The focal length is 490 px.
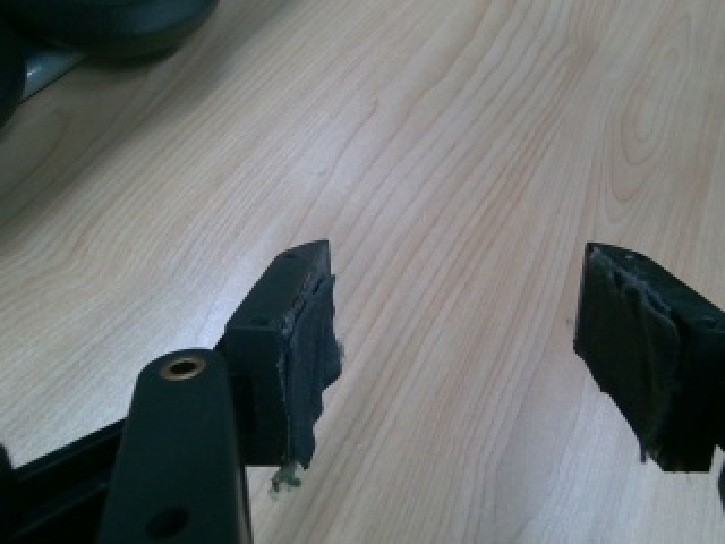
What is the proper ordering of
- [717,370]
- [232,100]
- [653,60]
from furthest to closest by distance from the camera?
[653,60] > [232,100] > [717,370]

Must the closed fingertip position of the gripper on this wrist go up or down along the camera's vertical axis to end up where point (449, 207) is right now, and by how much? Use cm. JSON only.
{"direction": "up", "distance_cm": 3.1}

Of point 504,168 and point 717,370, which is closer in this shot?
point 717,370

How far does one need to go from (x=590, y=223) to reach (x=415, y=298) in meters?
0.10

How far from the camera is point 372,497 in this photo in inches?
6.33

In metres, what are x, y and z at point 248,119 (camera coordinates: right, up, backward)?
(-0.049, 0.067, -0.221)

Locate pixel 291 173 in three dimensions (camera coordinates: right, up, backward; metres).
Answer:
(-0.030, 0.042, -0.212)

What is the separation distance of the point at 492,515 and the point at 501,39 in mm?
250

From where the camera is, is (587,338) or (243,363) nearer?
(243,363)

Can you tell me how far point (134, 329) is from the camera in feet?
0.57

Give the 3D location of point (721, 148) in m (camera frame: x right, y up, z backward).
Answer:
(0.216, 0.074, -0.275)

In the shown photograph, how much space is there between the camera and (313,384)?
8.9 cm

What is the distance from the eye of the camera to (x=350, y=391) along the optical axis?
0.575 feet

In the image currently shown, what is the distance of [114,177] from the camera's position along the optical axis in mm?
197

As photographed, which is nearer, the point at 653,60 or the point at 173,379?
the point at 173,379

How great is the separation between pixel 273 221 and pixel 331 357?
109 millimetres

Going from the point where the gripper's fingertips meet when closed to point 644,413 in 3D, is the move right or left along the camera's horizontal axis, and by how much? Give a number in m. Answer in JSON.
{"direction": "right", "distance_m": 0.026}

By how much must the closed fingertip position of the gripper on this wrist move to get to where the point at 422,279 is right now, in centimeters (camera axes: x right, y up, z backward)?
(0.5, -0.1, -9.0)

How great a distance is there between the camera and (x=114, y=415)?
0.16m

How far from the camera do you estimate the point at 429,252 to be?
0.21 m

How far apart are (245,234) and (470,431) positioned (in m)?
0.11

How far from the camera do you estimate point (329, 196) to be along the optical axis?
21.0 cm

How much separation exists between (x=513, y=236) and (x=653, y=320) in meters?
0.15

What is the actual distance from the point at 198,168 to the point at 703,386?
0.19 meters

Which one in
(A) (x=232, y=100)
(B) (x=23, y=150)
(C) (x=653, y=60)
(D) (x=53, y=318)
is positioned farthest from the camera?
(C) (x=653, y=60)

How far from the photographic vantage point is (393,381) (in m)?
0.18

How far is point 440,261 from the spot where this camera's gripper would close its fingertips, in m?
0.10
